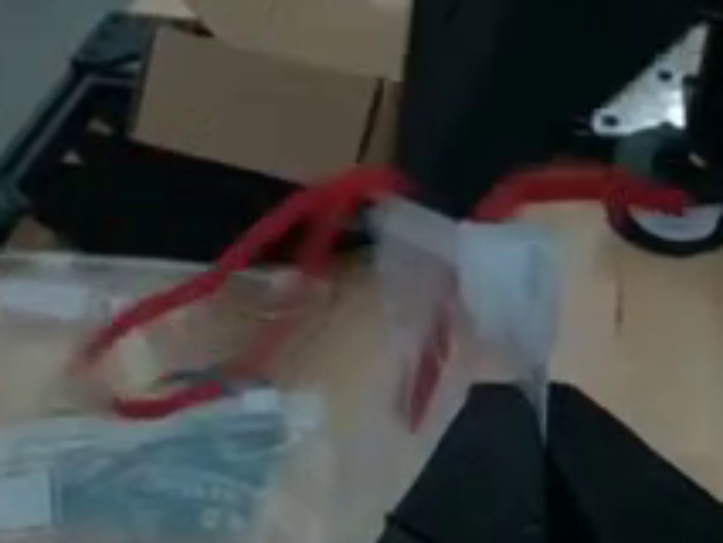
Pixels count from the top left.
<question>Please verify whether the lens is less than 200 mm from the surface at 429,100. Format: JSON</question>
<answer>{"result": true}</answer>
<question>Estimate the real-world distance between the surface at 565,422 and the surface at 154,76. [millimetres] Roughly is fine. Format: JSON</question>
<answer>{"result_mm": 401}</answer>
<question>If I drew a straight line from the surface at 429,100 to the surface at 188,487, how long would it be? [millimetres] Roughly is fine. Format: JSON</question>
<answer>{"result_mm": 297}</answer>
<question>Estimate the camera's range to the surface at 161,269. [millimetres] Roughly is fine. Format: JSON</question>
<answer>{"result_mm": 527}</answer>
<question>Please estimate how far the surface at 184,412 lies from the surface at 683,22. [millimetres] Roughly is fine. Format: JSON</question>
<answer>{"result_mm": 324}</answer>
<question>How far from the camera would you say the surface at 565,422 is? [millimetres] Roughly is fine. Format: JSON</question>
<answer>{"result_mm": 95}</answer>
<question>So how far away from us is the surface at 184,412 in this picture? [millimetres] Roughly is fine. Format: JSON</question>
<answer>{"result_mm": 444}</answer>
